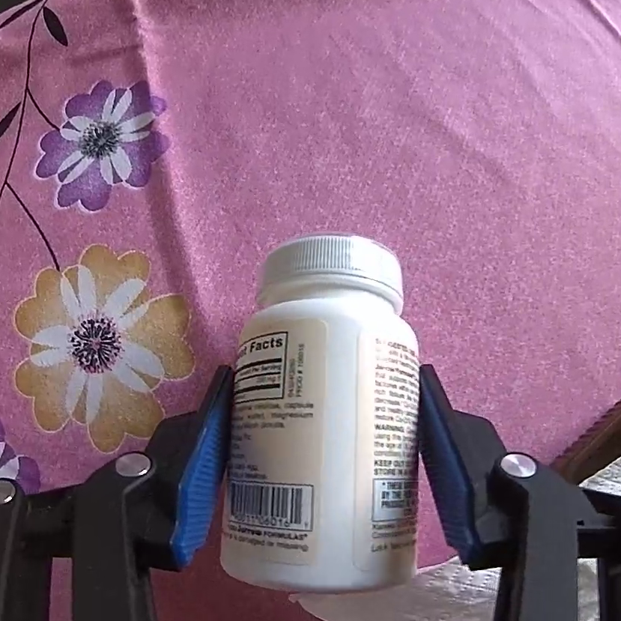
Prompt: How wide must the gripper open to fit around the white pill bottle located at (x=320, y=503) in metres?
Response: 0.041

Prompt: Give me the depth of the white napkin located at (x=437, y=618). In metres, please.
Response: 0.093

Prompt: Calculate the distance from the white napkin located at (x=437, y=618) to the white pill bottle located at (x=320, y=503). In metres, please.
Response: 0.056

